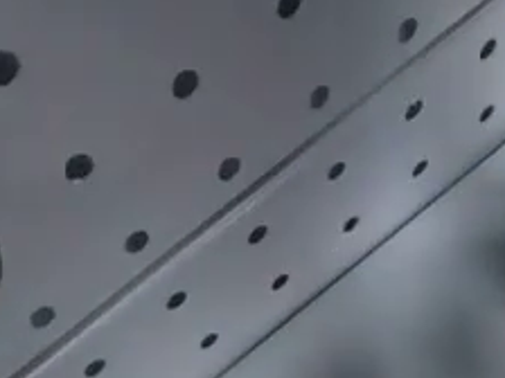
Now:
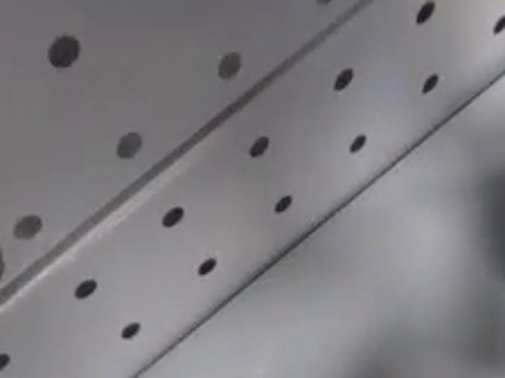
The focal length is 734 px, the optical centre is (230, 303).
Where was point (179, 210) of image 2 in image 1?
[182, 294]
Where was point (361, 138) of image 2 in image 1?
[356, 219]
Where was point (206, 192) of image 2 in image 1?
[210, 277]
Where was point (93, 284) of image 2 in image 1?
[101, 362]
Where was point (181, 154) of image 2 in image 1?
[190, 239]
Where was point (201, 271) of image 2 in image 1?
[204, 344]
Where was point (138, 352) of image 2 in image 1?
out of view
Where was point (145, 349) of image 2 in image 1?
out of view
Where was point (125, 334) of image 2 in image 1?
out of view
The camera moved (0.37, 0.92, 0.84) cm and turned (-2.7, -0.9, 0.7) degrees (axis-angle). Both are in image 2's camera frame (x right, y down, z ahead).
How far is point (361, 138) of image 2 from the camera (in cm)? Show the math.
In image 1: (356, 219)
Lens distortion: small
Without the rotation = (356, 219) rotated by (2.7, 0.9, -0.7) degrees = (368, 182)
Shift in y = 182 − 138 = 44 px
Pixels from centre = 182 − 303 = -121 px
Depth = (focal length × move down − pixels from centre × move ahead) ÷ shift = (734 × 0.92 − (-121) × 0.84) ÷ 44 = (675.28 − (-101.64)) ÷ 44 = 776.92 ÷ 44 = 17.7 cm
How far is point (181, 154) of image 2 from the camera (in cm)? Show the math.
In image 1: (190, 239)
Lens distortion: small
Without the rotation = (190, 239) rotated by (2.7, 0.9, -0.7) degrees = (200, 204)
Shift in y = 204 − 154 = 50 px
Pixels from centre = 204 − 303 = -99 px
Depth = (focal length × move down − pixels from centre × move ahead) ÷ shift = (734 × 0.92 − (-99) × 0.84) ÷ 50 = (675.28 − (-83.16)) ÷ 50 = 758.44 ÷ 50 = 15.2 cm
